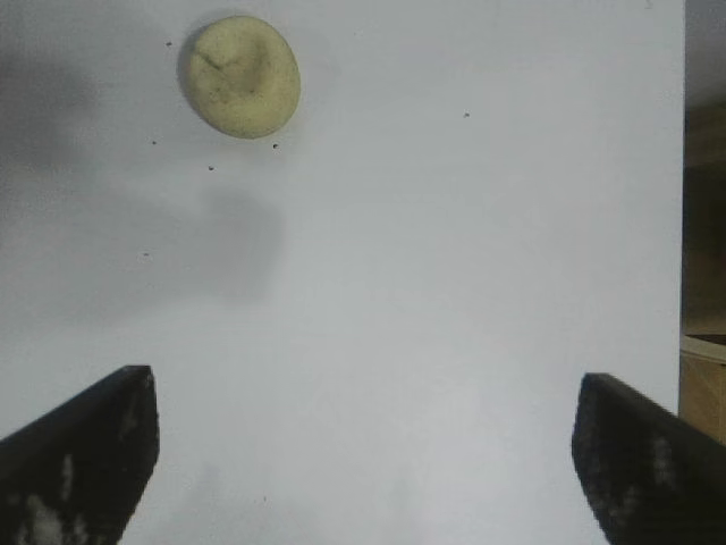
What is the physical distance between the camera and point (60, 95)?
0.903 ft

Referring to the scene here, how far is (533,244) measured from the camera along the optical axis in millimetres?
300

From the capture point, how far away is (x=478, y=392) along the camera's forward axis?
0.297 metres

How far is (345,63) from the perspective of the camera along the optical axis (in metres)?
0.289

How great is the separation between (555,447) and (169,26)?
0.929ft

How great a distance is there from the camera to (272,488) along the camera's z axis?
0.286 m

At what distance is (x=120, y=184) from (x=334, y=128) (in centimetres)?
10.5

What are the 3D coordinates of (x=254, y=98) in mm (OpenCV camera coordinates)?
(-50, -73, 262)

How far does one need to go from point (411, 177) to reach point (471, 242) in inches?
1.77

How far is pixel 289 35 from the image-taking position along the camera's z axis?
28.6 centimetres

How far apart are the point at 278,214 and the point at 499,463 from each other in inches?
6.65

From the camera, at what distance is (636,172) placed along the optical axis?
0.307 metres

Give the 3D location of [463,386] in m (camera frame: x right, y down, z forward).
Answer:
(0.049, 0.064, 0.296)

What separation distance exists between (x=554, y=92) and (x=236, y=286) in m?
0.189

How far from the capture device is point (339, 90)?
288 millimetres

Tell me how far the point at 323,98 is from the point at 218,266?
9.7cm

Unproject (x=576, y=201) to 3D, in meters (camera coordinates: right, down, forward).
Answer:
(0.109, -0.030, 0.303)

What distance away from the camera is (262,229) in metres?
0.285
